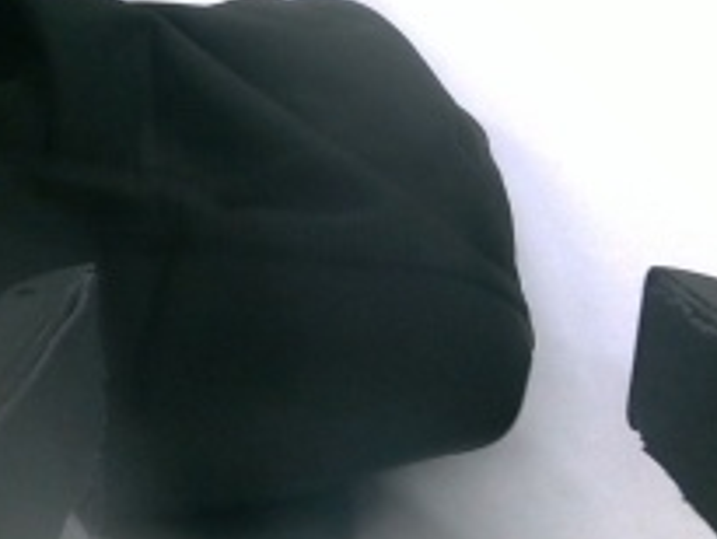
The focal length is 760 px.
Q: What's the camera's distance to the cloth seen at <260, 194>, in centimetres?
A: 15.7 centimetres.
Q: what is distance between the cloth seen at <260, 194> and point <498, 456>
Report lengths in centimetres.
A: 8.0 centimetres.
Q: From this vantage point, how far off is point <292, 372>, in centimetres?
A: 14.7 centimetres.
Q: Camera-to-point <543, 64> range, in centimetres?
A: 29.2 centimetres.
